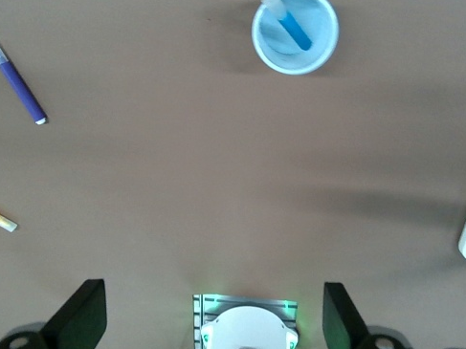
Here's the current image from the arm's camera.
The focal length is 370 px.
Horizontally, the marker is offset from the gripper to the right.
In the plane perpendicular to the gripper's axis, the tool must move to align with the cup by 4.3 in right and 6.6 in up.
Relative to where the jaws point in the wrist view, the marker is 7.0 in up.
